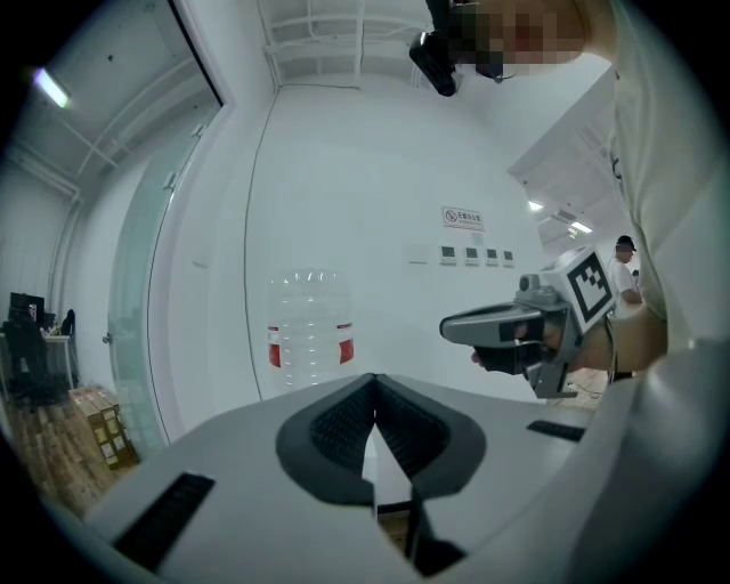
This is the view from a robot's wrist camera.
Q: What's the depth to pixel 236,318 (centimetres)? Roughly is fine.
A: It's roughly 64 cm from the lens.
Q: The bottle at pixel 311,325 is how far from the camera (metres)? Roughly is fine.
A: Roughly 0.40 m.
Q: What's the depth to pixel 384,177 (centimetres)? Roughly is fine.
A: Around 79 cm.
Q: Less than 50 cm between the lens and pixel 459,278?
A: No
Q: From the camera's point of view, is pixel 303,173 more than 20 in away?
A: Yes
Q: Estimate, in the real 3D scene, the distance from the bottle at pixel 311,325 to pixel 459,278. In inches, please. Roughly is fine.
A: It comes to 27 in.
